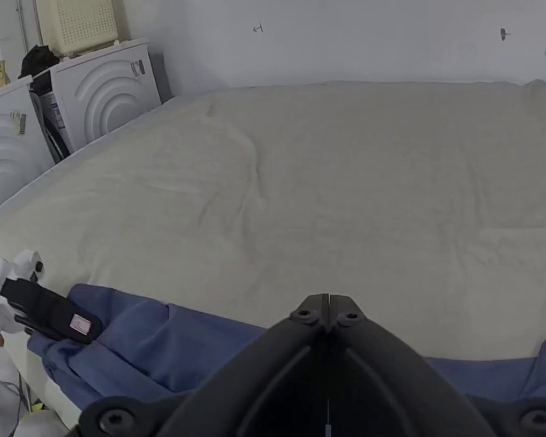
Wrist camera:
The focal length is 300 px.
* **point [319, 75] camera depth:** 113 cm.
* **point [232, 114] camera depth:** 89 cm.
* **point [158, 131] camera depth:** 90 cm.
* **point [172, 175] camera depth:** 61 cm.
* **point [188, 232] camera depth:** 44 cm.
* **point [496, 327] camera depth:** 22 cm.
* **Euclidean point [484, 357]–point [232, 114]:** 87 cm.
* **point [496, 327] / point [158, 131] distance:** 96 cm.
